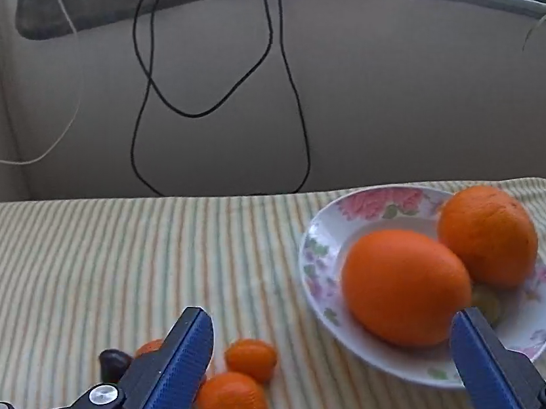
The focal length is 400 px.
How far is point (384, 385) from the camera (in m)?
0.215
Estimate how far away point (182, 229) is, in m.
0.297
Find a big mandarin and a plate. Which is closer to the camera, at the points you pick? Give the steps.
Big mandarin: at (403, 284), depth ≈ 20.0 cm
Plate: at (527, 322), depth ≈ 23.0 cm
Compare the depths: 20.0 < 23.0
Closer: big mandarin
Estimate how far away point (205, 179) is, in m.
0.543
